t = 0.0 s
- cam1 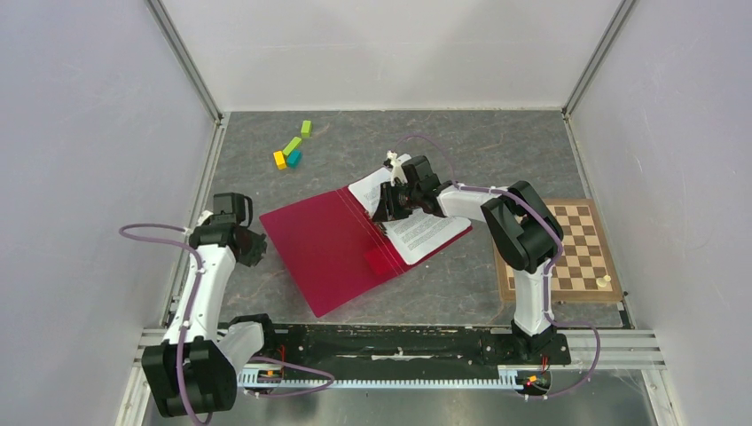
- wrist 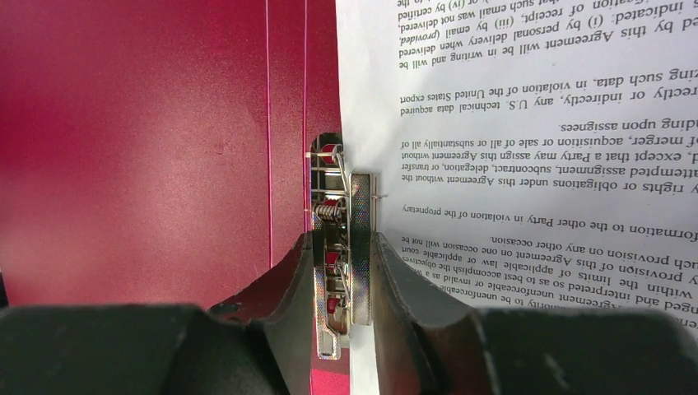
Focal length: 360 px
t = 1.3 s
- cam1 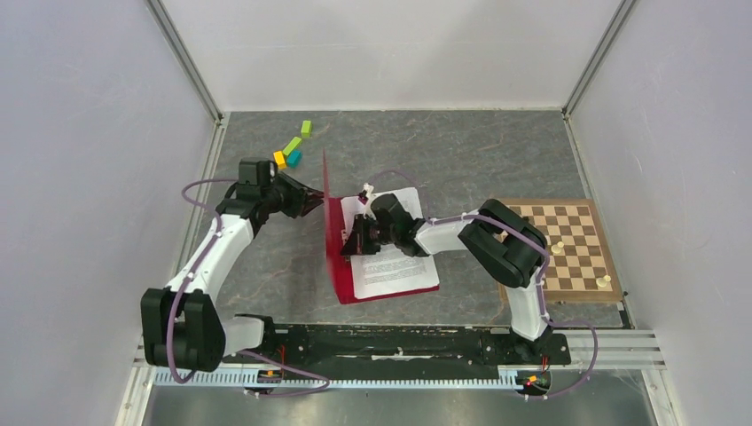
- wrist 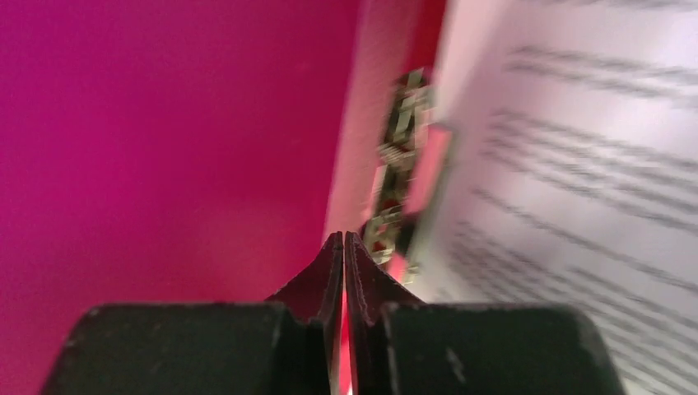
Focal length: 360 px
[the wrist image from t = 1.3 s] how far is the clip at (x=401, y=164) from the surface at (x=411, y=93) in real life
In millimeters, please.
28mm
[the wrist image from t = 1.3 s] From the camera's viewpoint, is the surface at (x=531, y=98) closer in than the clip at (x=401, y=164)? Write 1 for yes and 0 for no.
1
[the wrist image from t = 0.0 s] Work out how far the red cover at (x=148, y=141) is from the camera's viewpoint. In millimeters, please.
221mm
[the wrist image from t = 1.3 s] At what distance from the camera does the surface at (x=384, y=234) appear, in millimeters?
152mm
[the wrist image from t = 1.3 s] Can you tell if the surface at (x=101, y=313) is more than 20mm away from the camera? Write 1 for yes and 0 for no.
1
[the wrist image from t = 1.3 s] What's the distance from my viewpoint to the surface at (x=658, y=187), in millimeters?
84mm
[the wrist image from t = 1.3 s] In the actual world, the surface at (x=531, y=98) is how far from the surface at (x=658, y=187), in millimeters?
38mm
